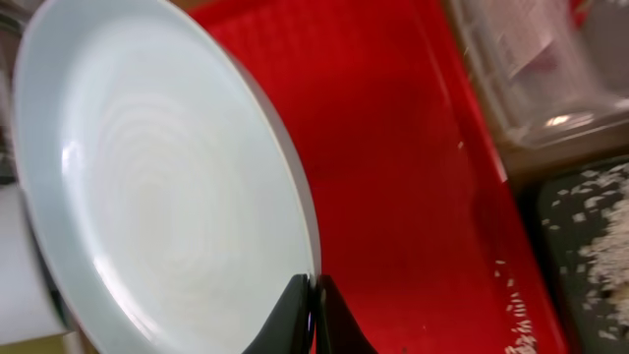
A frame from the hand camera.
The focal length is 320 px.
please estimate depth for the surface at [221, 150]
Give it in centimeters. 11.3 cm.
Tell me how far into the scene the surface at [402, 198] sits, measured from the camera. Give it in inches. 10.7 in.
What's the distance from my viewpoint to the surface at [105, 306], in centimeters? 14.9 cm.
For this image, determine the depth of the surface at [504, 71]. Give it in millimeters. 232 mm.
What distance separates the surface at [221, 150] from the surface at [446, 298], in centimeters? 23.4 cm.
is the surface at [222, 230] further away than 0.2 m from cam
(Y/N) N.
